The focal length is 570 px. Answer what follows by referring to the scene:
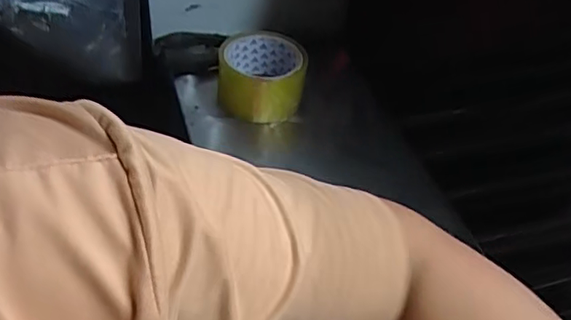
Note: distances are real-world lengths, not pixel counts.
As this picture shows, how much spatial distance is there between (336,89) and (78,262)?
0.631m

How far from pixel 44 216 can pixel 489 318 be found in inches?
9.09

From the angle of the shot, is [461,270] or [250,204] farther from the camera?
[461,270]

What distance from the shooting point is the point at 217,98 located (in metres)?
0.646

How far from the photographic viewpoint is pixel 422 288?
0.319 metres

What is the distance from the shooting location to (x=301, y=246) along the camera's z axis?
0.270 m

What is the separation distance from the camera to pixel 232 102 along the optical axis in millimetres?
631

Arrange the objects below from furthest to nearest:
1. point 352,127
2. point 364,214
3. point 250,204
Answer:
point 352,127 → point 364,214 → point 250,204

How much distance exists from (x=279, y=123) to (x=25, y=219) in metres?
0.442

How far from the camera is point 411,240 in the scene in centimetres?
33.5

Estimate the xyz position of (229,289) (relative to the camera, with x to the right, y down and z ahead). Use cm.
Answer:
(-2.4, 5.4, 23.8)

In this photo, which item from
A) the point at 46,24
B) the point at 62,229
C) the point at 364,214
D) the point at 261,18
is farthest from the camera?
the point at 261,18

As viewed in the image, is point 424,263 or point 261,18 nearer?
point 424,263

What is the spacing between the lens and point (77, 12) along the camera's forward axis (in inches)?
21.20

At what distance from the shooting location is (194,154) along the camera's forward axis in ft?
0.881

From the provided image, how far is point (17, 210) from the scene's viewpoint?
187mm

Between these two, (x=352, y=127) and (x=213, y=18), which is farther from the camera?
(x=213, y=18)

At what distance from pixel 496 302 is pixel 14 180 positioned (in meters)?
0.249

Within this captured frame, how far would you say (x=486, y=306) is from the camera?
0.311 meters

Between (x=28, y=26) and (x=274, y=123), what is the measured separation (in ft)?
0.941

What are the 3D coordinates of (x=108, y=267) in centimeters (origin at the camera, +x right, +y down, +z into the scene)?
(-6.3, 3.8, 20.2)

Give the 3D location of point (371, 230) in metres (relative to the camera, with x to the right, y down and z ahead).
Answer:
(0.049, 0.040, 0.321)

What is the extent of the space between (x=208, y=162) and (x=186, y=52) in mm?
437
